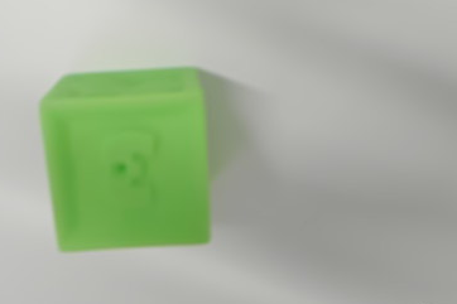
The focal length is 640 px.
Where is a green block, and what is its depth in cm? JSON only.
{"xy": [124, 131], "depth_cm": 20.6}
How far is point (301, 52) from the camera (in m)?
0.250
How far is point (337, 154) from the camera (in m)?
0.262
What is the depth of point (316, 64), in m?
0.251
